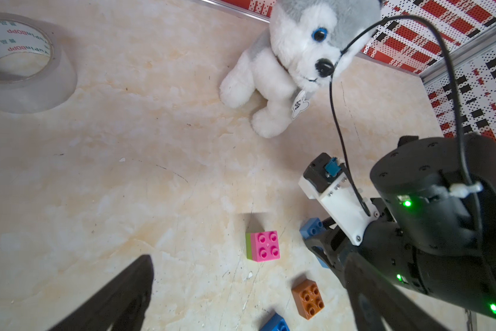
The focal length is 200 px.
In this image, the farther of the pink lego brick seen at (265, 248) and the orange brick seen at (306, 293) from the gripper's fingertips is the orange brick.
Sliding the pink lego brick seen at (265, 248) over to the husky plush would move it in the image in this vertical direction: up.
The husky plush is, relative to the gripper in this image, on the right.
